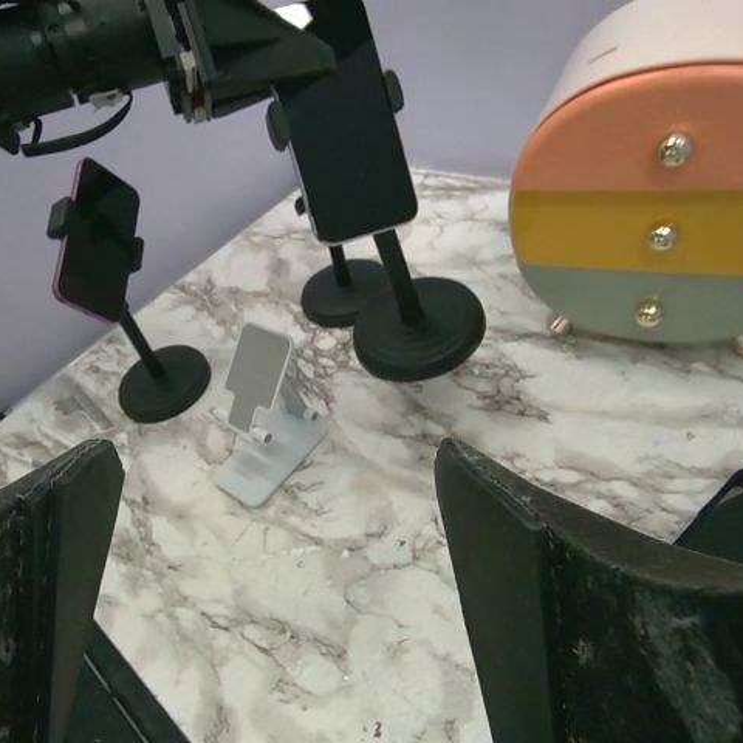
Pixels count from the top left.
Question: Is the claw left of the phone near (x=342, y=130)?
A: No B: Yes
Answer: B: Yes

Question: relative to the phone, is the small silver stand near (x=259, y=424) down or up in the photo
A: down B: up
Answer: A: down

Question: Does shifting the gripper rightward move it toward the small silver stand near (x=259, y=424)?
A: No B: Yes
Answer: A: No

